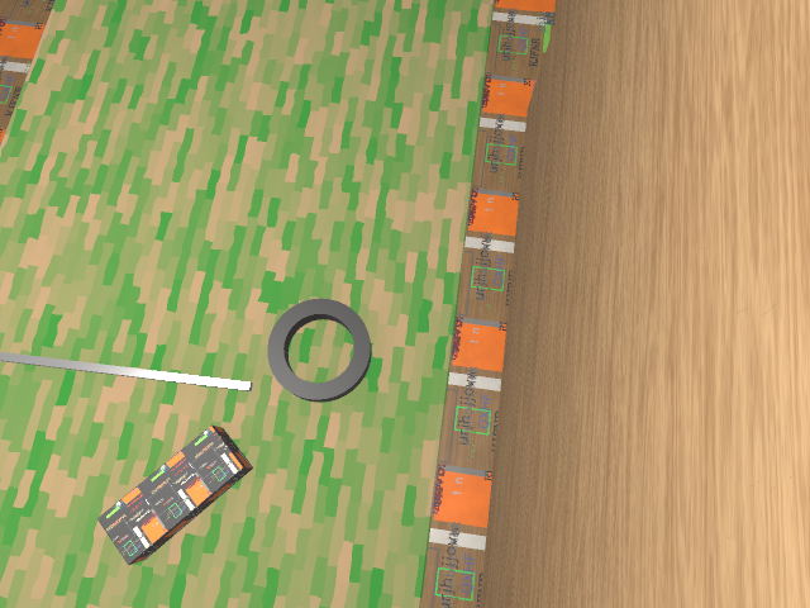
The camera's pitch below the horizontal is 74°.
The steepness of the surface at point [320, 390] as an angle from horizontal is 0°.
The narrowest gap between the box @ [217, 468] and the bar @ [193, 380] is 4.2 cm.
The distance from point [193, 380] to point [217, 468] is 10.6 cm.
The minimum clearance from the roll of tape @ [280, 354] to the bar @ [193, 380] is 2.7 cm.
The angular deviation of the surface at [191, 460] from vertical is 90°.
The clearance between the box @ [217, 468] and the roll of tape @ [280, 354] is 7.7 cm.
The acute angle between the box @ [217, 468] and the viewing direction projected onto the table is 51°.
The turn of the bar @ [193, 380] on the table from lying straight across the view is 7°.
